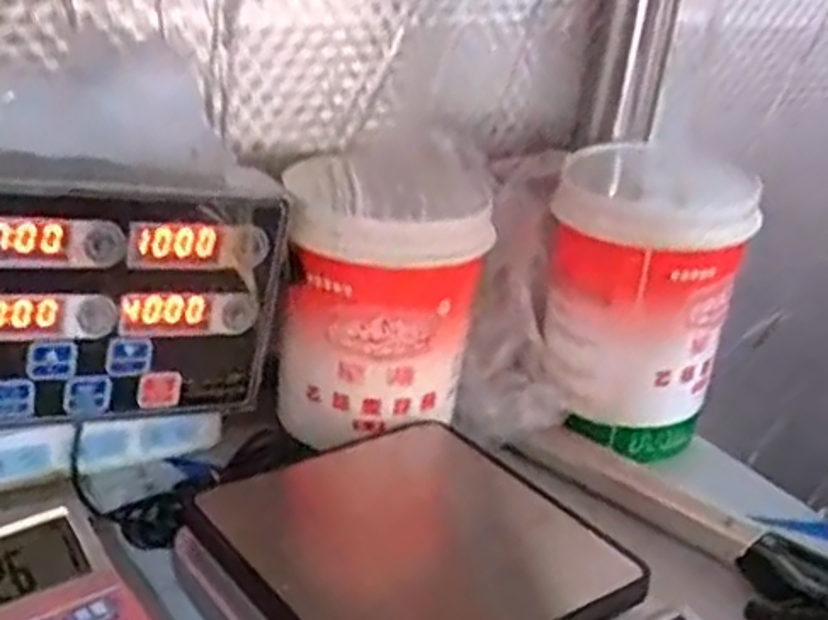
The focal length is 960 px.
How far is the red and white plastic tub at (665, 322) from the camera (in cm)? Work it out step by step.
Edge pixels: (651, 142), (651, 461)
True size ≈ 18.6 cm
Size in pixels = 461 - 142 = 319 px
Depth = focal length × true size / size in pixels = 960 × 18.6 / 319 = 56.0 cm
